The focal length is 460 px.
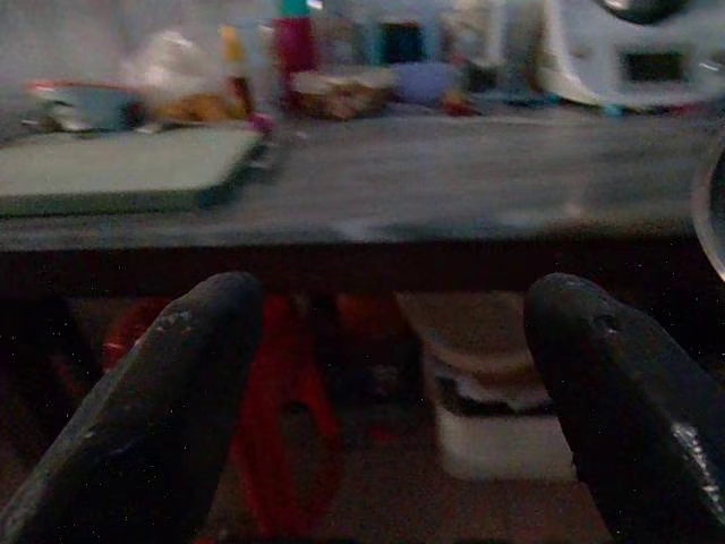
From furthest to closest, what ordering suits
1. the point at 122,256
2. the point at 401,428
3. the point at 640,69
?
the point at 401,428
the point at 640,69
the point at 122,256

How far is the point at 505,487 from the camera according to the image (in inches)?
35.10

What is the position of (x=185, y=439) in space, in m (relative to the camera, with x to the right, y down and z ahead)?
(-0.025, 0.023, 0.064)

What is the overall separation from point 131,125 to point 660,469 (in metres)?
0.69

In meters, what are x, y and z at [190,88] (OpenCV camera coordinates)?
(-0.237, -0.249, 0.618)

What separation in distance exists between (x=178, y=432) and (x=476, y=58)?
0.89 m

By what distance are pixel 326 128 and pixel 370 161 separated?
0.624ft

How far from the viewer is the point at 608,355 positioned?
7.0 cm

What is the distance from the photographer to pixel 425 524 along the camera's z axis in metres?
0.84

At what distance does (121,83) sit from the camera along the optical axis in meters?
0.62

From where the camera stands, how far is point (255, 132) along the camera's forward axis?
0.56 meters

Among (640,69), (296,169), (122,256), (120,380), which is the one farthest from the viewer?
(640,69)

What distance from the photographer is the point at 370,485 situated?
0.91m

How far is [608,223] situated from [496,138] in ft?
0.83

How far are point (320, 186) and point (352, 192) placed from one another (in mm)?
38

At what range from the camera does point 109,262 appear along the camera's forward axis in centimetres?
36.9

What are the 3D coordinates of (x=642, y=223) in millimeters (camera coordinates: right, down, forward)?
(223, -39, 368)

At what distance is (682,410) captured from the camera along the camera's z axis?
0.06 meters

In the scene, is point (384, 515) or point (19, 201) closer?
point (19, 201)

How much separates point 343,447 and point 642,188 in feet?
2.55

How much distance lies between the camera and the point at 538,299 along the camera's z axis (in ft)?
0.32

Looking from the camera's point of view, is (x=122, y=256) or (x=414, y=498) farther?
(x=414, y=498)

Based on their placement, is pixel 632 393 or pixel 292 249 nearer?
pixel 632 393
